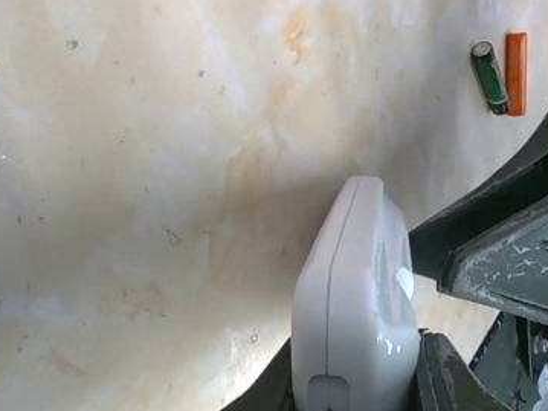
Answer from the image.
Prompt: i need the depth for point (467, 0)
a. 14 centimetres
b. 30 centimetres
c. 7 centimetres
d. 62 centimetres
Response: b

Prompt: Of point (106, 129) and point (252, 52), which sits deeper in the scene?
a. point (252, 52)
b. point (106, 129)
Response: a

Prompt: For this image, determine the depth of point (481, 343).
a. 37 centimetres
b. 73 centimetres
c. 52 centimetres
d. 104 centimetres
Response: a

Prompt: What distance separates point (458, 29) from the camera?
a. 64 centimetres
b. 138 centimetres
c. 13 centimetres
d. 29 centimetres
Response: d

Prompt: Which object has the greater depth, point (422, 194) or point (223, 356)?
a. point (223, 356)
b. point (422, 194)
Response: b

